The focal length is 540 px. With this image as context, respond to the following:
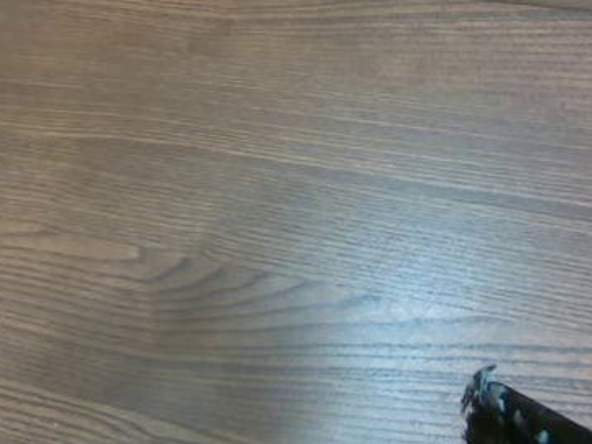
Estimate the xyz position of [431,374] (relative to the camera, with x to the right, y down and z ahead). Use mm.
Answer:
(95, 109, 403)

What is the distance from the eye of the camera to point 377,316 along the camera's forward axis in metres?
0.410

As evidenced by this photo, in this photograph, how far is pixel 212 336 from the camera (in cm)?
40.3

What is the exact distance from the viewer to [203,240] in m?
0.418

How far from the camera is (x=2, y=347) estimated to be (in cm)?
39.5

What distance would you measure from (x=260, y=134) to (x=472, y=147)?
0.166 m

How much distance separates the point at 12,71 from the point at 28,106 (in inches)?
1.55

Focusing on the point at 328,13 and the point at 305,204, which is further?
the point at 328,13

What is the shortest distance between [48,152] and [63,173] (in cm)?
2.5

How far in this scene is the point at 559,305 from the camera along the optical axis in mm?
416

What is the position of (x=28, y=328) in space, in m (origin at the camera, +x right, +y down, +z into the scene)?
(-0.212, 0.085, 0.399)

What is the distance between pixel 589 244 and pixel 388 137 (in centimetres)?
16.4

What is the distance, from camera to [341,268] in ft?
1.367

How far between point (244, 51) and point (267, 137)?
0.081 meters

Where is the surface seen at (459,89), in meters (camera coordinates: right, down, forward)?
(0.128, -0.106, 0.450)

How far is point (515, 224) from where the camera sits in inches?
16.83

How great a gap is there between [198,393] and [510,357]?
226 millimetres

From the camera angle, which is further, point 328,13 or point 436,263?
point 328,13

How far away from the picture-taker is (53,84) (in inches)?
17.47

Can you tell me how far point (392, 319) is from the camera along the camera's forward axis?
41.0 centimetres
